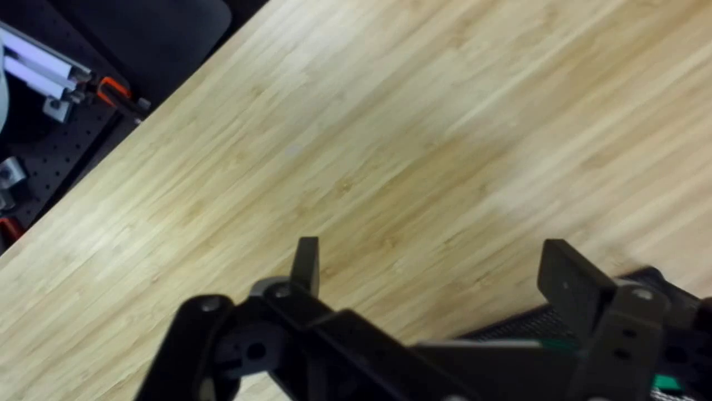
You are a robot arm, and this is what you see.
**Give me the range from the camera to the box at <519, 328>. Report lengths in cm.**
24.8 centimetres

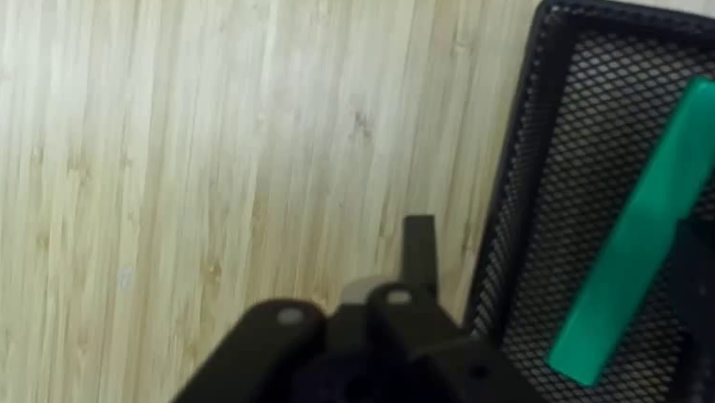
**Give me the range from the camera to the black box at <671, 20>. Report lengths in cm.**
18.0 centimetres

